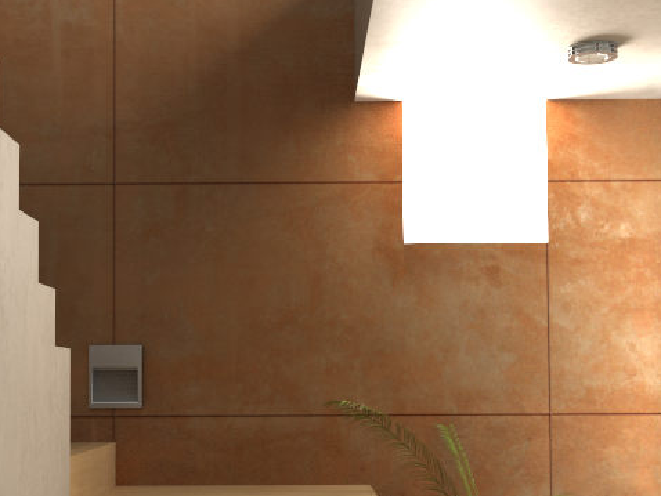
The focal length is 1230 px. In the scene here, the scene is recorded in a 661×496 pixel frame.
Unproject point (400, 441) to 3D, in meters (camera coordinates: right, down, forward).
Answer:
(0.27, 0.74, 4.67)

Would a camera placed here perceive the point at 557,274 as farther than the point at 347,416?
Yes

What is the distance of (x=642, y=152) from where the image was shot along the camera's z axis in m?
5.19

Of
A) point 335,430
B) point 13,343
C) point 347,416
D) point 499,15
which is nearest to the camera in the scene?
point 13,343

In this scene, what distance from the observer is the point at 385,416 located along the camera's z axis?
4.60 m

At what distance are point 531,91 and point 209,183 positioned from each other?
1375 millimetres

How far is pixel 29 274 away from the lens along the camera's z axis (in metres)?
3.47

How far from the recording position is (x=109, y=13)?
5205mm

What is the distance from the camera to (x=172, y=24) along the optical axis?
5206 millimetres

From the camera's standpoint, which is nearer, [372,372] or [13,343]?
[13,343]

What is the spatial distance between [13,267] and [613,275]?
2.75 metres

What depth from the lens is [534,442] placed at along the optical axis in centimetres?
505

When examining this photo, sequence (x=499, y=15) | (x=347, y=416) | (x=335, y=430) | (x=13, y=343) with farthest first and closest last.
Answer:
(x=335, y=430) > (x=347, y=416) > (x=499, y=15) > (x=13, y=343)

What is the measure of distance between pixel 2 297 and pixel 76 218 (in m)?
1.99

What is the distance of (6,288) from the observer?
125 inches

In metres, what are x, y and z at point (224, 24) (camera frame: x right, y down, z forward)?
(-0.45, -0.94, 5.21)

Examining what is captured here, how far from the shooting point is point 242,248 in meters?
5.11

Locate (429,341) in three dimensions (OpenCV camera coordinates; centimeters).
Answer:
(41, 39, 509)

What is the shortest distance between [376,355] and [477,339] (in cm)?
42

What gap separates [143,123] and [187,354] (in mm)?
986

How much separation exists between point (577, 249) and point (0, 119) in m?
2.47

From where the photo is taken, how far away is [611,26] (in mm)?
4162

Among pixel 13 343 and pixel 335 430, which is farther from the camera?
pixel 335 430
